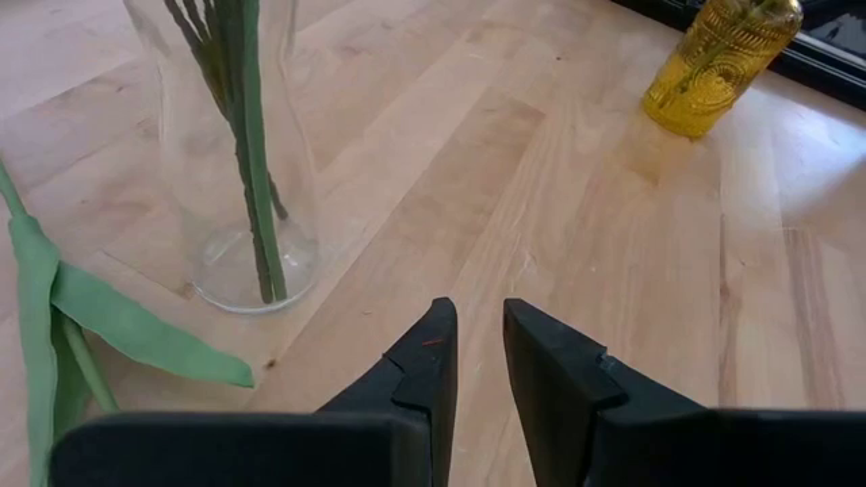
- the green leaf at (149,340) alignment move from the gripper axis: Left 110 millimeters, down 26 millimeters
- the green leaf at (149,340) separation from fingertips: 118 millimeters
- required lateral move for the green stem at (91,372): Left
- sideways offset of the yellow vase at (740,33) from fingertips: Right 204 millimeters
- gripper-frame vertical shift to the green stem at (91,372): Down 35 millimeters
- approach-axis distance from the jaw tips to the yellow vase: 243 millimeters
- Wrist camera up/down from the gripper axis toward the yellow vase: Up
